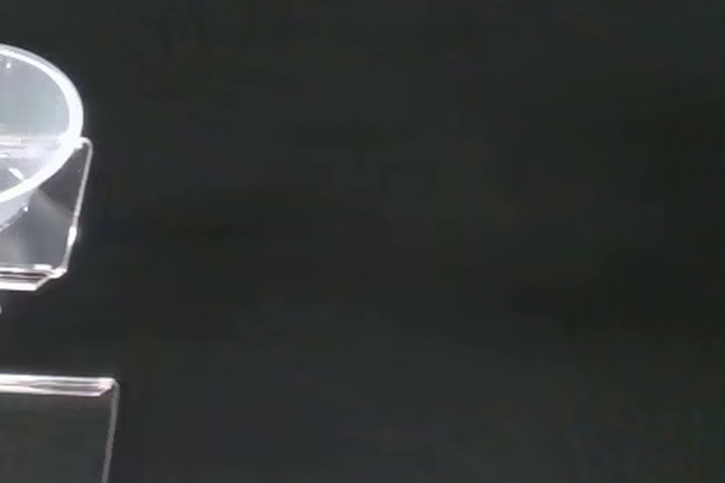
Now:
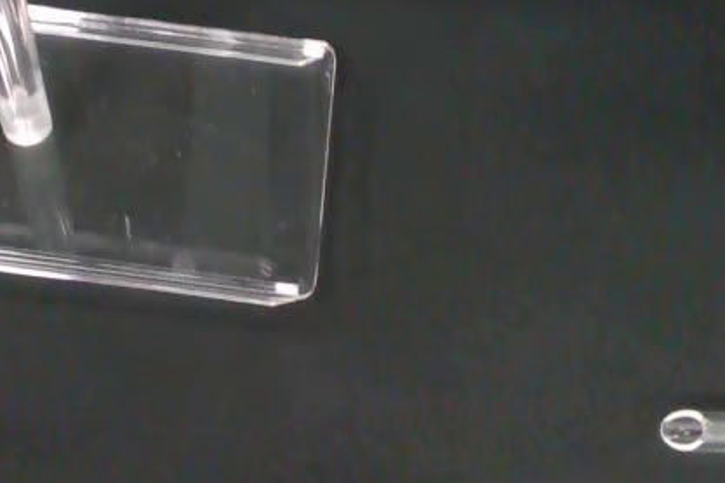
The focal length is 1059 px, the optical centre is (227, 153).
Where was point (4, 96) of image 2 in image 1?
out of view
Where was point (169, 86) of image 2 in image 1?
[8, 415]
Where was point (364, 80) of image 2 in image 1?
[140, 401]
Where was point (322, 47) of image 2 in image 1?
[110, 382]
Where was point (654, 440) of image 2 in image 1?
out of view
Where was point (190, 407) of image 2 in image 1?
out of view
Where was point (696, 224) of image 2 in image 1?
[354, 479]
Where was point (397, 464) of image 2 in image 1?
out of view
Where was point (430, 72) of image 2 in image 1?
[184, 392]
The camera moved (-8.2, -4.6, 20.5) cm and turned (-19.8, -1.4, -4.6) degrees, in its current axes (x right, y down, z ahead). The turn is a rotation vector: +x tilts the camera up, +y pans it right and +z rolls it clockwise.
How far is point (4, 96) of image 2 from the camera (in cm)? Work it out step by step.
In image 1: out of view, so can't triangulate
Estimated depth: about 32.5 cm
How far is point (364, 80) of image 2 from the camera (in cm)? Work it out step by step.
In image 1: (140, 401)
Lens distortion: small
With the camera's turn undone = (140, 401) rotated by (19.8, 1.4, 4.6) degrees = (163, 24)
Disparity in x = 163 - 364 = -201 px
Pixels from centre = 163 - 227 = -64 px
Depth = (focal length * move right - pixels from centre * move ahead) / disparity = (1059 * (-8.2) - (-64) * 20.5) / (-201) = (-8683.8 - (-1312)) / (-201) = -7371.8 / (-201) = 36.7 cm
